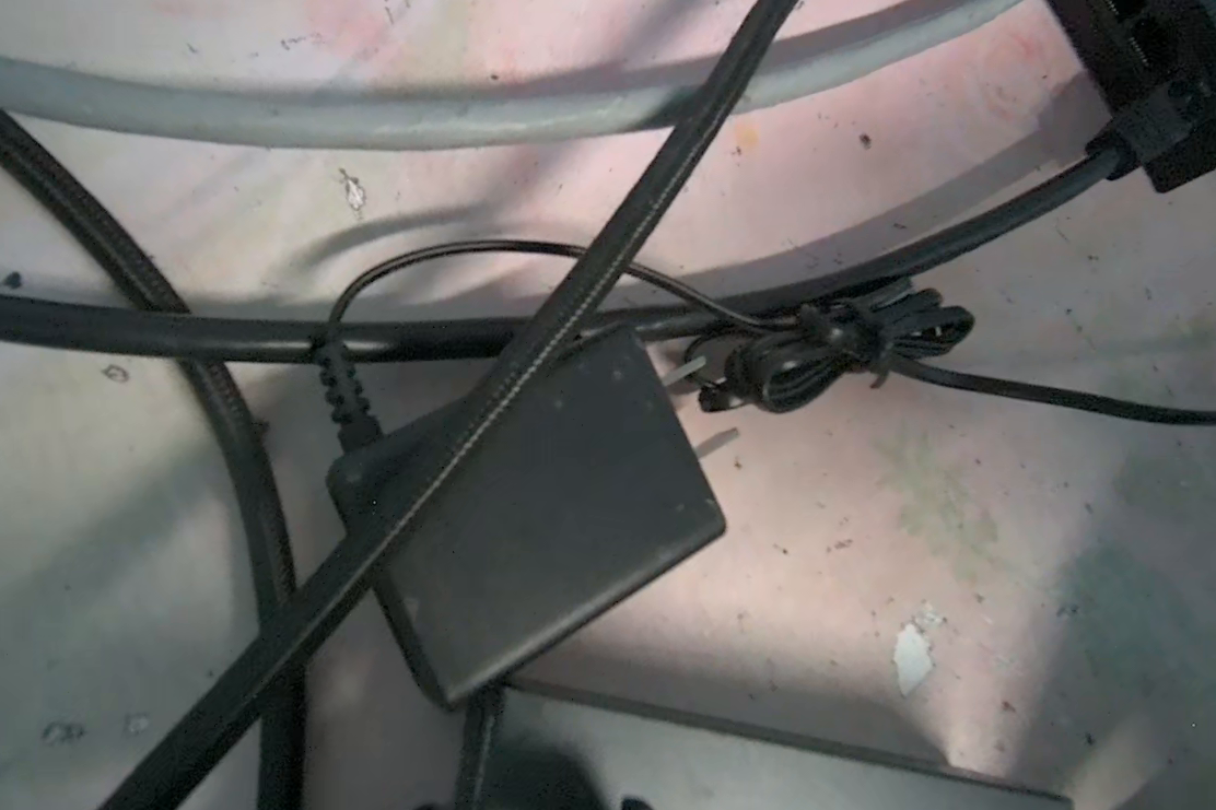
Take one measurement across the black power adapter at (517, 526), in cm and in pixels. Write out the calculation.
Physical size ≈ 4.9 cm
Edge pixels: (386, 612), (678, 422)
Size in the image = √((678 − 386)² + (612 − 422)²) = 348 px
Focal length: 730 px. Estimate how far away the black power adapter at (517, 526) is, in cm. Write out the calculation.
Depth = focal length × physical size ÷ size in the image = 730 × 4.9 ÷ 348 = 10.3 cm
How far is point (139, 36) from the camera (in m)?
0.12
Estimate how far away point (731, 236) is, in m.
0.15
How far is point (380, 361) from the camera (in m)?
0.12
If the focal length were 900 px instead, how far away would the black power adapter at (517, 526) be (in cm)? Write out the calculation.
Depth = focal length × physical size ÷ size in the image = 900 × 4.9 ÷ 348 = 12.7 cm
